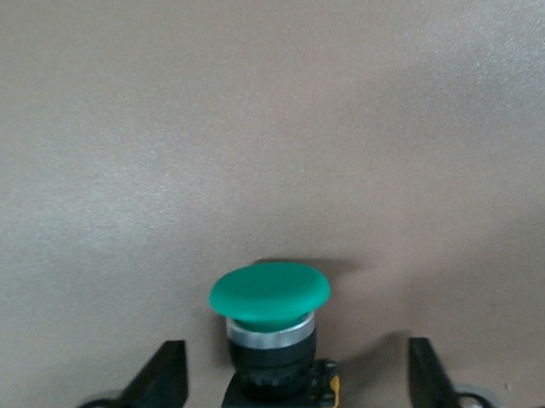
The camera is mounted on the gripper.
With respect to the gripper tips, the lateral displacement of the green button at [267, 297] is 0.3 inches left.
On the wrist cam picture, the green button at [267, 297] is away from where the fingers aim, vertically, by 1.3 inches up.
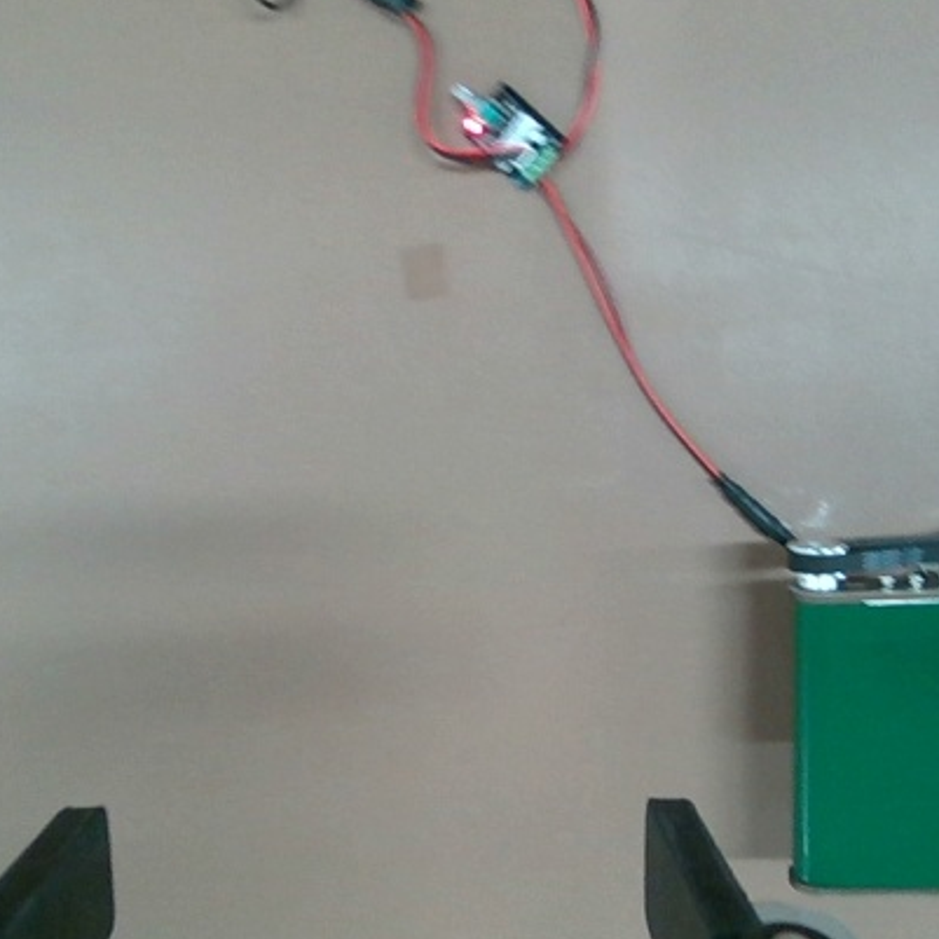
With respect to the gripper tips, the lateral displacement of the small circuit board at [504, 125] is 1.7 inches right.
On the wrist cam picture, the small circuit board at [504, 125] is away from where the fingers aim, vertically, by 8.9 inches up.
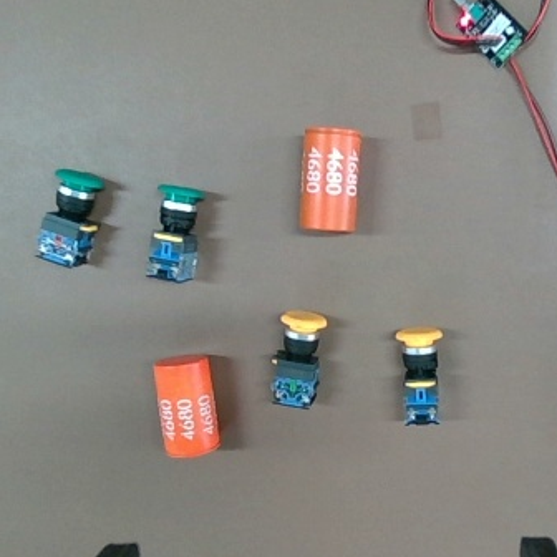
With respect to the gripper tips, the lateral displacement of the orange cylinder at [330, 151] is 1.0 inches left.
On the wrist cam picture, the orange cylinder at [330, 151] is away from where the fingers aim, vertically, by 6.2 inches up.
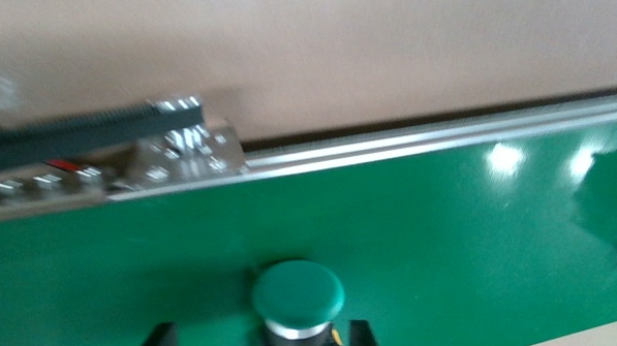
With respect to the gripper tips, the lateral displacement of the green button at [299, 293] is 0.6 inches right.
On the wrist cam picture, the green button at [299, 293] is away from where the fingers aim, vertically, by 0.5 inches up.
